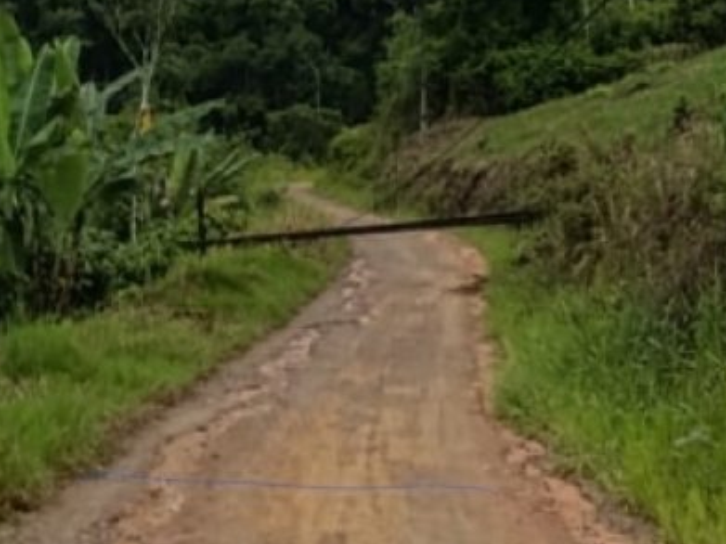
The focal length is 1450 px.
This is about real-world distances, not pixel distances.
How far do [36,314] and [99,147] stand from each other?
2035mm

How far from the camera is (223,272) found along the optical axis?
689 inches

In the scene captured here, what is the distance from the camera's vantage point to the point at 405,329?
16.3m

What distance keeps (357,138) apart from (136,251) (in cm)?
3808

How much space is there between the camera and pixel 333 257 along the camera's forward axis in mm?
25096

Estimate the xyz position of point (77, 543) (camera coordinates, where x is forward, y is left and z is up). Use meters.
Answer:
(6.87, 1.35, -1.28)

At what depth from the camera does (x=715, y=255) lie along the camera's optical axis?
9380 mm

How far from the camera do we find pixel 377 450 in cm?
937

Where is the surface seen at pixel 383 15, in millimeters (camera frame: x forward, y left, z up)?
(65287, -919, 11535)

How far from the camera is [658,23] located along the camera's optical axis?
44539 millimetres

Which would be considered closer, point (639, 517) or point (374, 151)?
point (639, 517)

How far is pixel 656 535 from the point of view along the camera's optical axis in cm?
699

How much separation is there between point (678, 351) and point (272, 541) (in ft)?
10.6

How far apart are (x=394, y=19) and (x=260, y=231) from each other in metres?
33.2

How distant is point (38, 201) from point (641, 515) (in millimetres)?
7604

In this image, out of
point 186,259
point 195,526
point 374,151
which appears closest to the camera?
point 195,526

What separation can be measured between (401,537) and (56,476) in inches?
81.5

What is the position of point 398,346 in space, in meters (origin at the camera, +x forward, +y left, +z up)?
(14.88, -0.36, -0.76)

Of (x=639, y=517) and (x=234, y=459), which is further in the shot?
(x=234, y=459)

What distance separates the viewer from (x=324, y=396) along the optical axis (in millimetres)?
11566

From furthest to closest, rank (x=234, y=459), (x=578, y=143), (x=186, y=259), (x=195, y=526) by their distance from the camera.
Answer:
(x=578, y=143) → (x=186, y=259) → (x=234, y=459) → (x=195, y=526)

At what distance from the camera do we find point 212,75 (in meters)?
58.8

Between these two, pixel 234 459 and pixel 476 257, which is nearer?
pixel 234 459
